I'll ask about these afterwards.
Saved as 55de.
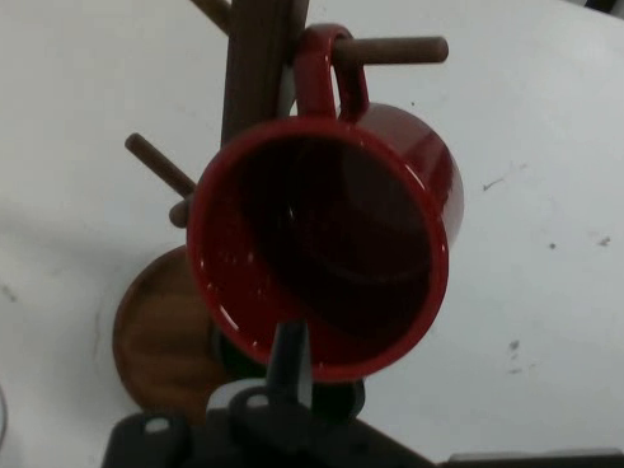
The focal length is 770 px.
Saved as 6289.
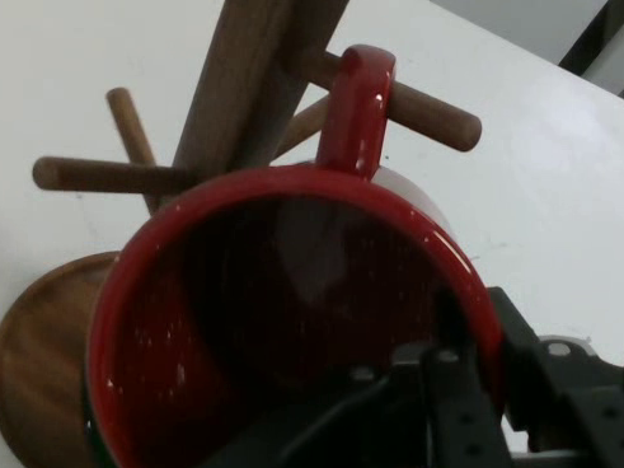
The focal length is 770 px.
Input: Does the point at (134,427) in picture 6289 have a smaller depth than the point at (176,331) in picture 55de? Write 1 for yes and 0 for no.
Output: 1
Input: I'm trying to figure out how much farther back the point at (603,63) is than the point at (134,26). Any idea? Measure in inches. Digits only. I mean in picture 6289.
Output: 22.5
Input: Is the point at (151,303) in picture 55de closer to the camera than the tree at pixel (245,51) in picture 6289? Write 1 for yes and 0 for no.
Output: 0
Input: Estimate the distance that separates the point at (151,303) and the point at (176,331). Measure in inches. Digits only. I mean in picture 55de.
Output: 1.0
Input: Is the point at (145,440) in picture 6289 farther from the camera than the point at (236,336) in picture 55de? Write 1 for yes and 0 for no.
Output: 0
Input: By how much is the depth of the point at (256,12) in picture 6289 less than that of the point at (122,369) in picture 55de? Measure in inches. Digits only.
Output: 11.0
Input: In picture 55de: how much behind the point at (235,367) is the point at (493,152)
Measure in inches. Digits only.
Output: 8.2
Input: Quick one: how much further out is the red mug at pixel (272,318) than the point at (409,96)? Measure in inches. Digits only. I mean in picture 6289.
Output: 1.8
